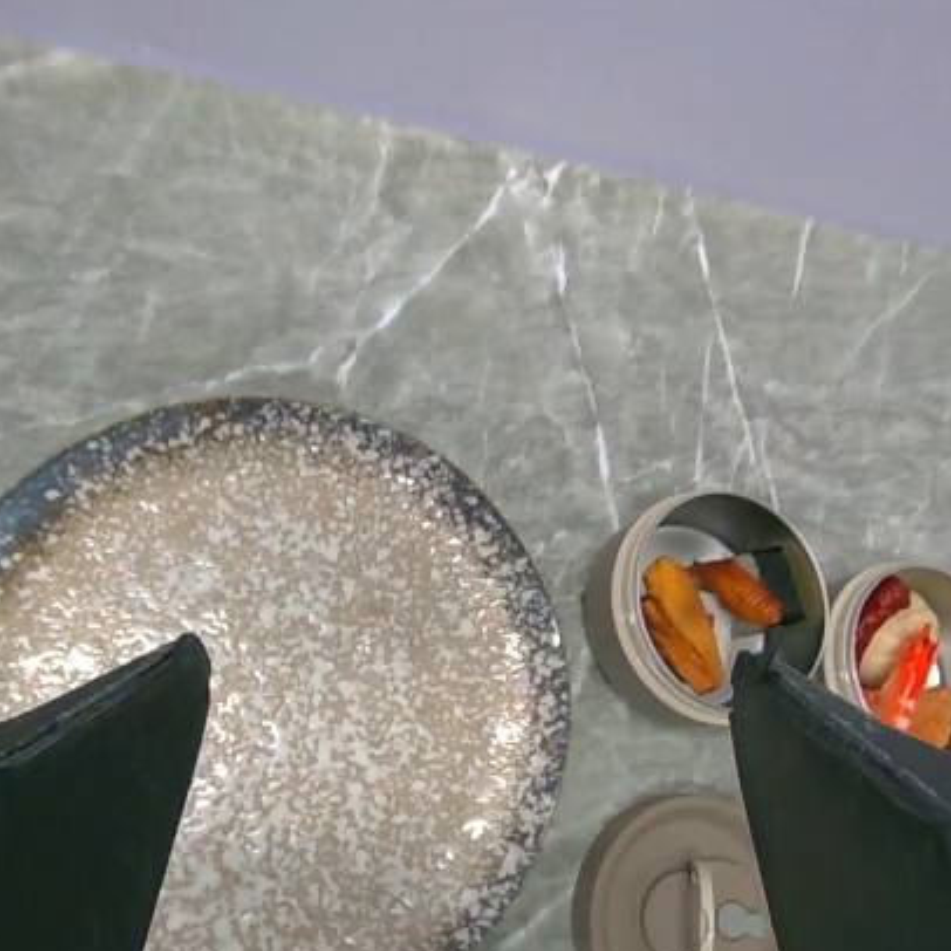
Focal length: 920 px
the speckled plate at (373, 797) forward offset from the gripper tips along the approach axis: 9.4 cm
end effector tip to the round tan lid distance: 33.5 cm
the speckled plate lateral offset from jaws: Left 5.2 cm
